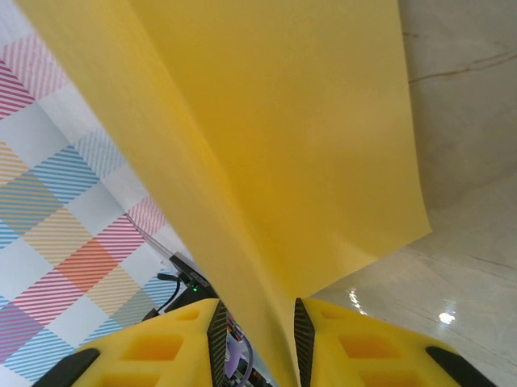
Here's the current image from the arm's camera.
Query: Tell me how far the end effector's fingertips are from the sheet at column 283, row 121. Measure in centimetres.
Result: 5.6
